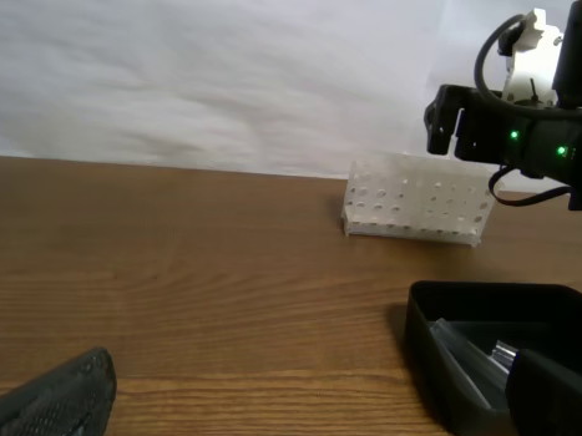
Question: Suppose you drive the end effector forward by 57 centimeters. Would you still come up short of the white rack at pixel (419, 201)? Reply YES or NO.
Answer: NO.

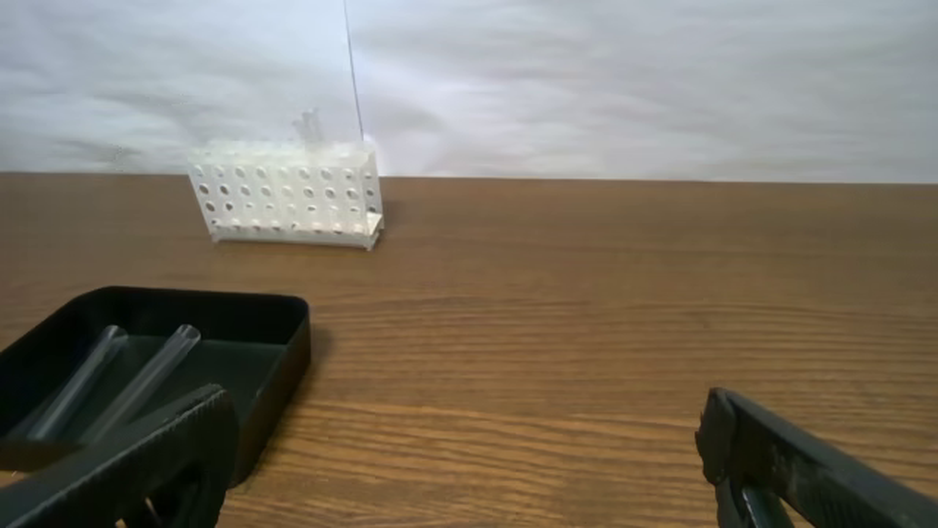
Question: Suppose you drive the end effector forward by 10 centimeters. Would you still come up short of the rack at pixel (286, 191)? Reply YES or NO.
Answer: YES.

